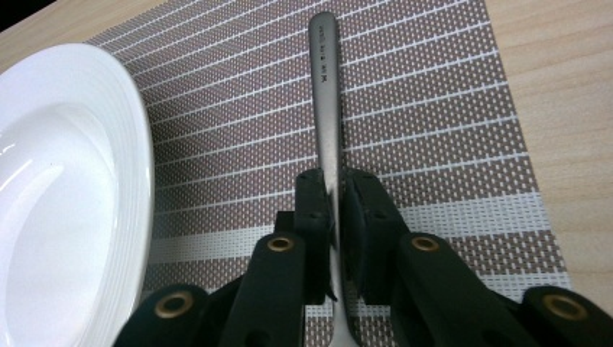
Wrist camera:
Query: What is the distance between the camera and the striped placemat seen at <434, 109>?
Result: 0.112 m
Query: If you measured straight from the utensil handle seen at <327, 93> to the striped placemat seen at <434, 109> with a ruler, what would you get?
Result: 0.041 m
Query: How much extra depth does the plate seen at <65, 201> have over the utensil handle seen at <327, 93>?
Result: 0.044 m
Query: Guess how far the point at <126, 110> is from the lens.
Result: 0.127 m
